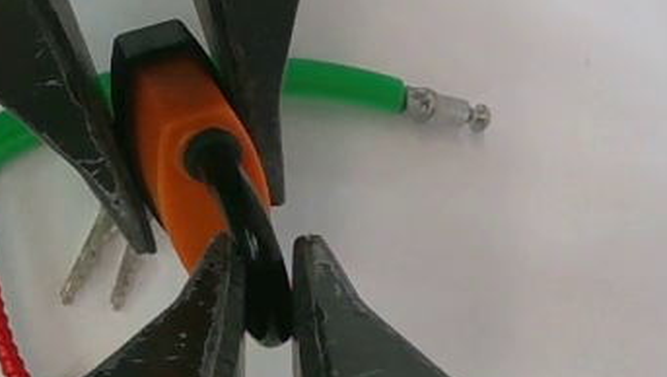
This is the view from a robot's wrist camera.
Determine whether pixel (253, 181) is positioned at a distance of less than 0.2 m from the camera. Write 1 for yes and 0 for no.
1

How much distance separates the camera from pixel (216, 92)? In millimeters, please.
About 157 mm from the camera.

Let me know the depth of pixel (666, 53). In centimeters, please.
Depth: 35.0 cm.

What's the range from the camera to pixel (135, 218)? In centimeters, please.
17.6 cm.

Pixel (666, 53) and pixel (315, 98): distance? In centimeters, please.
The distance is about 17.2 cm.

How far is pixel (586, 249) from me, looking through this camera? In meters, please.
I'd estimate 0.306 m.

